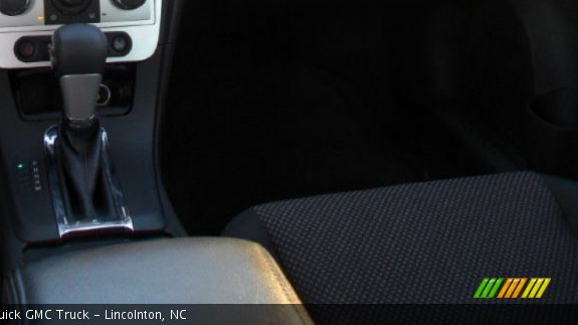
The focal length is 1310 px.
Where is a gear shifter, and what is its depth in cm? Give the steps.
Position in the image: (82, 130)
Opposite edges: (76, 23), (90, 226)
Span in the image = sqrt((90 - 76)**2 + (226 - 23)**2) = 203 px
True span ~ 23.6 cm
Depth = focal length * true span / span in the image = 1310 * 23.6 / 203 = 152.3 cm
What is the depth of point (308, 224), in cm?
126.6
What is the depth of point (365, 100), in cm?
209.6
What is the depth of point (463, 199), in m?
1.308
